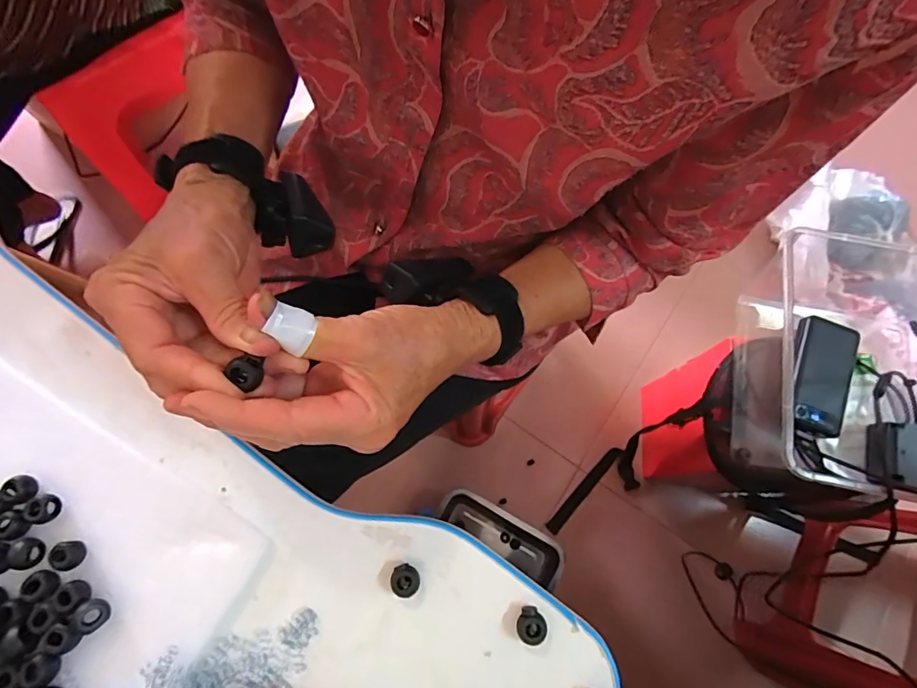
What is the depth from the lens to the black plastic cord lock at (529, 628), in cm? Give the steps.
Edge pixels: (531, 605), (531, 646)
Physical size parallel to the image plane ≈ 2.5 cm
Apparent size = 646 - 605 = 41 px
Focal length ≈ 460 px
Depth = focal length · physical size / apparent size = 460 · 2.5 / 41 = 28.0 cm
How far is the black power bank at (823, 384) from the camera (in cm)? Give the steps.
Edge pixels: (831, 321), (809, 433)
Physical size parallel to the image plane ≈ 15.5 cm
Apparent size = √((831 - 809)² + (433 - 321)²) = 114 px
Depth = focal length · physical size / apparent size = 460 · 15.5 / 114 = 62.5 cm
